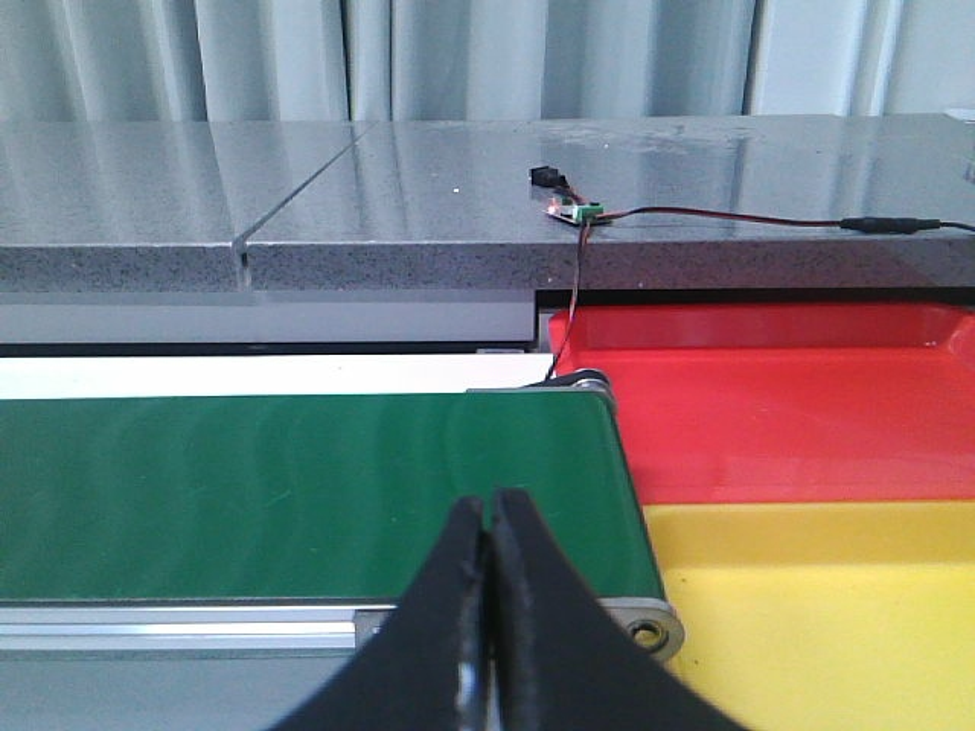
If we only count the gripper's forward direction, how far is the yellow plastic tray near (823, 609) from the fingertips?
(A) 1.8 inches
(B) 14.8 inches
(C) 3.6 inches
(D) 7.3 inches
D
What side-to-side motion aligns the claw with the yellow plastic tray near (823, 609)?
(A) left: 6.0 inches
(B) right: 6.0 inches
B
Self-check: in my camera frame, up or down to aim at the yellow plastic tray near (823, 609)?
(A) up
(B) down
B
